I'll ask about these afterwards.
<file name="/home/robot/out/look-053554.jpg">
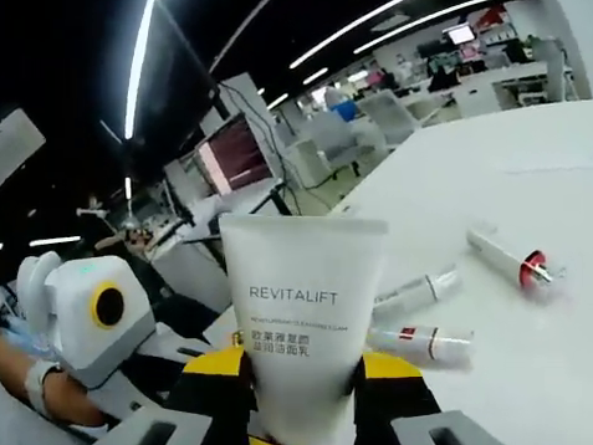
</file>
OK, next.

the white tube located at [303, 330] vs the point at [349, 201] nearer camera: the white tube located at [303, 330]
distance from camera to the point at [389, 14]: 407 centimeters
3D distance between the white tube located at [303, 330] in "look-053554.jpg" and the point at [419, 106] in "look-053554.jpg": 257 centimeters
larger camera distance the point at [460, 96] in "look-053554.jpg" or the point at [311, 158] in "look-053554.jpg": the point at [311, 158] in "look-053554.jpg"
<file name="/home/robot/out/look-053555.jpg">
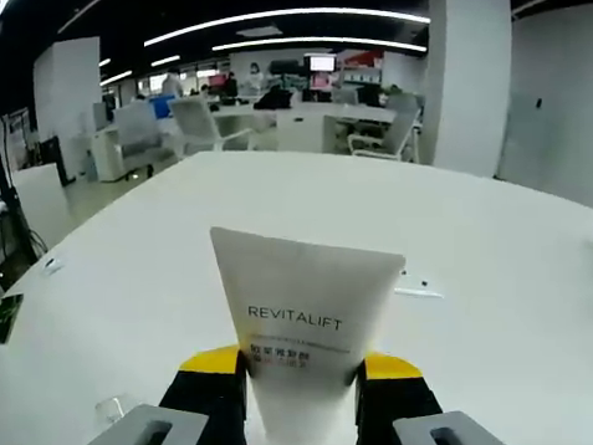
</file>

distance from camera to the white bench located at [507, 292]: 28 centimeters
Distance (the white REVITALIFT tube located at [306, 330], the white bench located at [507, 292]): 38 centimeters
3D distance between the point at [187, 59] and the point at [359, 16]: 383 centimeters
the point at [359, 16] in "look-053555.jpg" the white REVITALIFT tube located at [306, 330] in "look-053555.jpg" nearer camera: the white REVITALIFT tube located at [306, 330] in "look-053555.jpg"
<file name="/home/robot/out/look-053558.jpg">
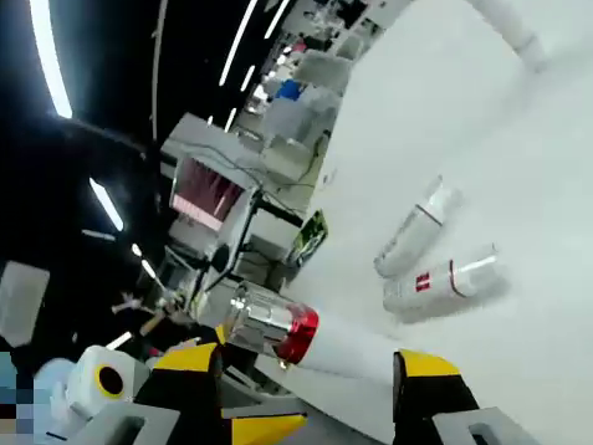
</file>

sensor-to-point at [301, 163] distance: 349 centimeters
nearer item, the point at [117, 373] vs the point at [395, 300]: the point at [117, 373]
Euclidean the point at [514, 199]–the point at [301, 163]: 341 centimeters
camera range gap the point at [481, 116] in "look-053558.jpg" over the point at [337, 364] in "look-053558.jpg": 9 centimeters
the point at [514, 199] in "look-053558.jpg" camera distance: 17 centimeters
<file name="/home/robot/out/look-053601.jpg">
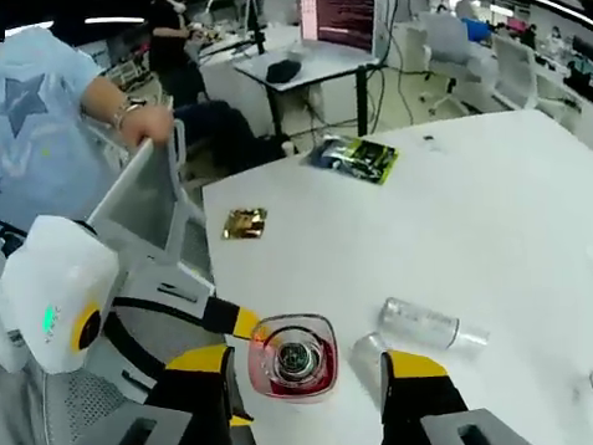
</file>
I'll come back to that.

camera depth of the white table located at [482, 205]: 34 centimeters
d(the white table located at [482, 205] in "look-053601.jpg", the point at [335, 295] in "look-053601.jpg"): 28 centimeters
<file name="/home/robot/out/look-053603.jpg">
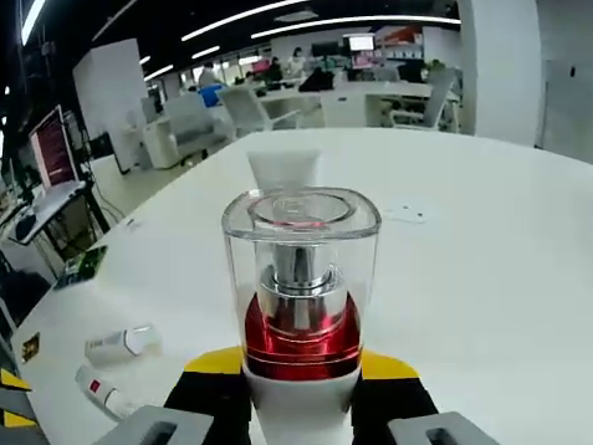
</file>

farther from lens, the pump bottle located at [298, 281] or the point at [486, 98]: the point at [486, 98]
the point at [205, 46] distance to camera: 472 centimeters
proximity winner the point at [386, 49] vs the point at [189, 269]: the point at [189, 269]
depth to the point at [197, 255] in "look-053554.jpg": 171 centimeters
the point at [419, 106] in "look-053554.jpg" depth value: 209 centimeters
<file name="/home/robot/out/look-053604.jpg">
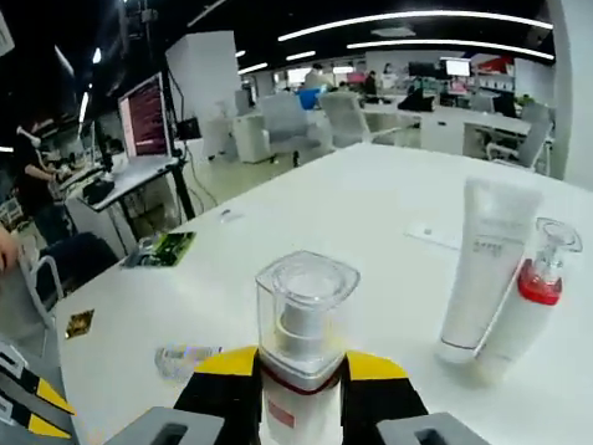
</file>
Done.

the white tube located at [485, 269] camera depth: 15 centimeters
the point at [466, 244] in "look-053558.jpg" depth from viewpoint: 20 centimeters
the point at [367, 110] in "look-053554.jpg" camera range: 191 centimeters
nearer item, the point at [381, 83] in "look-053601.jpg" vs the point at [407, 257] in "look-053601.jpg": the point at [407, 257] in "look-053601.jpg"
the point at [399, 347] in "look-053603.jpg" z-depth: 23 centimeters
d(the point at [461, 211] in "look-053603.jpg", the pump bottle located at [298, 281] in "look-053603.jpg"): 45 centimeters
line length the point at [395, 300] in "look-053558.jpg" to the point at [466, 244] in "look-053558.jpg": 8 centimeters
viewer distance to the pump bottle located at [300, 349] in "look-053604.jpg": 8 centimeters
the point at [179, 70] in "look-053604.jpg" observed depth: 384 centimeters
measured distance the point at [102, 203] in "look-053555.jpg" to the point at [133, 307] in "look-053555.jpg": 266 centimeters
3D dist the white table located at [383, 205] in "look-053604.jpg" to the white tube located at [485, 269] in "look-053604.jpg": 39 centimeters
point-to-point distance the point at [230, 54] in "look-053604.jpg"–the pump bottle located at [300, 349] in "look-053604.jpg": 512 centimeters
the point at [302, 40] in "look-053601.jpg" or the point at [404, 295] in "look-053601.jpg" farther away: the point at [302, 40] in "look-053601.jpg"
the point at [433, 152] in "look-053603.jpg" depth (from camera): 65 centimeters
